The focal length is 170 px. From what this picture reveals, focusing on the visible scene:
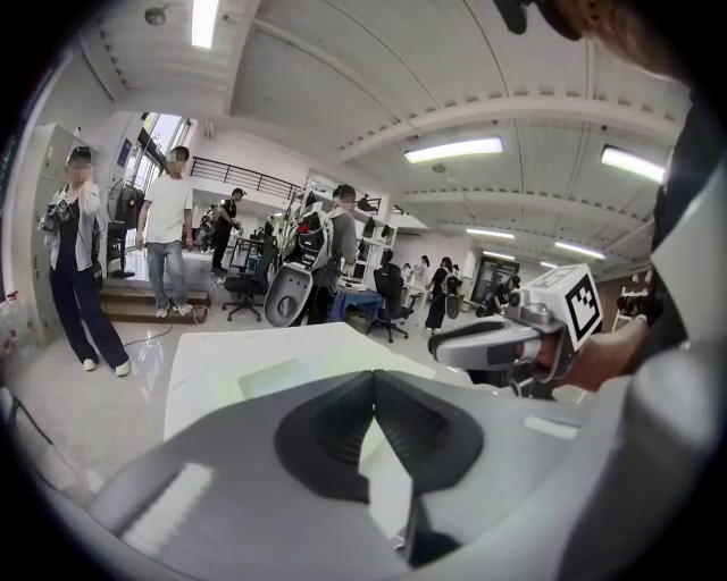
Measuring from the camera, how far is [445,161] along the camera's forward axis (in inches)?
86.00

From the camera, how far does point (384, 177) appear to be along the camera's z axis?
10.701ft

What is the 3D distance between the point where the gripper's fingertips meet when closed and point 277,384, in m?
0.39

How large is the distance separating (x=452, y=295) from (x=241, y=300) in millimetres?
3473

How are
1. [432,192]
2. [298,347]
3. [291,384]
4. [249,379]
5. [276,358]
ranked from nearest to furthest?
[249,379] → [291,384] → [276,358] → [298,347] → [432,192]

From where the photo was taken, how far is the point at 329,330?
0.76 meters

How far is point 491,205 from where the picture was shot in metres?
3.00

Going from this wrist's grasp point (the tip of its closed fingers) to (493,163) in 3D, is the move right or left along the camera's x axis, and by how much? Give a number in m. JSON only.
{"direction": "right", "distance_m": 1.825}

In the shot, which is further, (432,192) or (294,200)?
(432,192)

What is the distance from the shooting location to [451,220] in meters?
4.69

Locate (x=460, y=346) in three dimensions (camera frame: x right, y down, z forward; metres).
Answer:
(0.088, 0.055, 0.144)

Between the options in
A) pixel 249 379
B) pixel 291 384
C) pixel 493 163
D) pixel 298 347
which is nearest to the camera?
pixel 249 379

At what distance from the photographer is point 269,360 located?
46.1cm

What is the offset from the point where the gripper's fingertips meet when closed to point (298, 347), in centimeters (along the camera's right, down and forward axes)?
(-25.1, 16.1, 46.0)

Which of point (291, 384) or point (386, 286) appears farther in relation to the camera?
point (386, 286)

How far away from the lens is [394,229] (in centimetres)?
351.8

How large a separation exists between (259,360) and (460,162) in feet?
10.57

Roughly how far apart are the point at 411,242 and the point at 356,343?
5.37 metres

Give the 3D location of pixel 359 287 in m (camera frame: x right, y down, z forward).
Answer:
(-0.089, -0.006, 2.294)

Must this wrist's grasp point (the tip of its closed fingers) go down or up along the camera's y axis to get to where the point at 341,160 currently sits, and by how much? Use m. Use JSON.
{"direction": "up", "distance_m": 2.318}

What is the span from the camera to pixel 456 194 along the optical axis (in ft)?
9.99

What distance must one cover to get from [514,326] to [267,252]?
8.464 ft

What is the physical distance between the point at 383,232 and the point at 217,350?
3211mm

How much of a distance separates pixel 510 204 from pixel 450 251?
2467mm

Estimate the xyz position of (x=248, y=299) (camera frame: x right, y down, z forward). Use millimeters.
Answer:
(-1668, 156, 2137)

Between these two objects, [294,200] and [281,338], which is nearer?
[281,338]

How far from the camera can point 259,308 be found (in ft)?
7.78
